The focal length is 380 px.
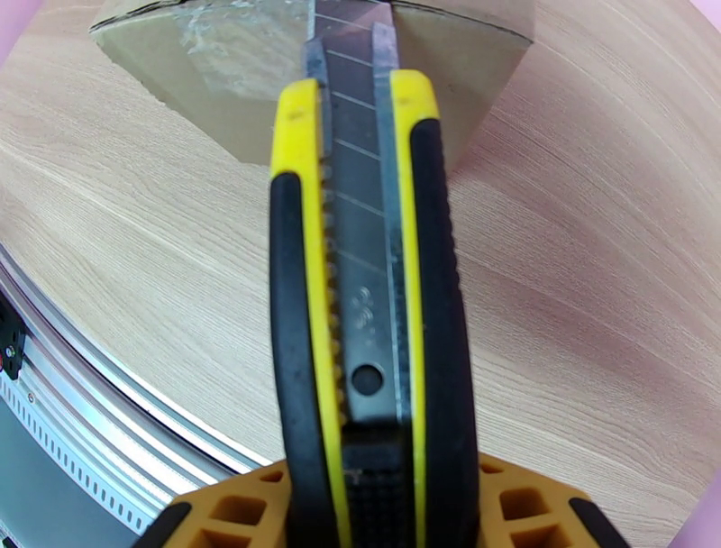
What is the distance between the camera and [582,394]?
0.241 meters

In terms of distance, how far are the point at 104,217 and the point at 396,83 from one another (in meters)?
0.273

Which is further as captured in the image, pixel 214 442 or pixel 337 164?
pixel 214 442

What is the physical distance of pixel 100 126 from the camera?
0.759ft

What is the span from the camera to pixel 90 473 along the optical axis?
9.27 inches

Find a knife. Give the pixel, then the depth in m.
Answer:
(360,271), 0.063 m

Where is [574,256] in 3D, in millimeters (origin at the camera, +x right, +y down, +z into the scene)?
(142, -18, 238)

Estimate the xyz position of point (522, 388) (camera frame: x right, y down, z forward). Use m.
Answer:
(0.103, 0.073, 0.240)

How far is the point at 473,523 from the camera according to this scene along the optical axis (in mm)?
58

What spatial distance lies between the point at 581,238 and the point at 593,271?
2.6 cm

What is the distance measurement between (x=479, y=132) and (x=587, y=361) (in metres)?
0.181

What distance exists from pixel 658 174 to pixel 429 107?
0.296 meters

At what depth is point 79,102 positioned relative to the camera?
230 mm

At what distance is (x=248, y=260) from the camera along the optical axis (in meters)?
0.236

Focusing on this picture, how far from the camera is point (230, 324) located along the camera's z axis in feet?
0.776

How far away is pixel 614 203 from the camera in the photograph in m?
0.237
